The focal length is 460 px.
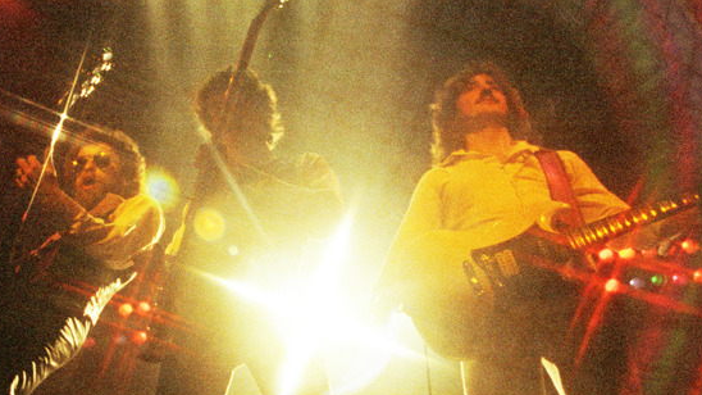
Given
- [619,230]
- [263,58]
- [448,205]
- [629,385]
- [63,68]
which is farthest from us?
[263,58]

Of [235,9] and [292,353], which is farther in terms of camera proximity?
[235,9]

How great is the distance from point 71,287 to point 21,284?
0.71ft

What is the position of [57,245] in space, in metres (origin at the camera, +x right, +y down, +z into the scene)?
(-1.39, 0.23, 2.03)

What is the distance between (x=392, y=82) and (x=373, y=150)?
0.68 meters

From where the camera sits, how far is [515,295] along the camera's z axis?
172 centimetres

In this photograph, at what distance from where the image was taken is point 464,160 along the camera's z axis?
2353 mm

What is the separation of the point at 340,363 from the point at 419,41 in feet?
9.15

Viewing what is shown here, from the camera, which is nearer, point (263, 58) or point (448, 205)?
point (448, 205)

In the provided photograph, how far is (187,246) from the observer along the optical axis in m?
2.07

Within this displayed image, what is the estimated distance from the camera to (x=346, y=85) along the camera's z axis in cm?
413

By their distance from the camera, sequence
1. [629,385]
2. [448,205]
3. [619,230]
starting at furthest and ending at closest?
[448,205] → [619,230] → [629,385]

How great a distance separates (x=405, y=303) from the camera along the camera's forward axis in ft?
6.42

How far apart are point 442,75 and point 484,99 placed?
5.80ft

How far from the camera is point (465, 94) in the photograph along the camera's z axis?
2.64 m

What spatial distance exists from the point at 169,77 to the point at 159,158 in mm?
821

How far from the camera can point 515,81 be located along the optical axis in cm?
424

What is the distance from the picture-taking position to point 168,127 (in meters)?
3.67

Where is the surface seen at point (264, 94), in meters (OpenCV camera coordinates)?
(-0.52, -0.60, 2.70)

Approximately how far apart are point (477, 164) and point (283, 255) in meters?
0.99

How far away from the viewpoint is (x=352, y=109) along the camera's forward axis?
4.07 meters

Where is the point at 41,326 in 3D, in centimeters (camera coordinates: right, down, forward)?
(-126, 52, 172)

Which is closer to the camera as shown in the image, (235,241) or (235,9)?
(235,241)
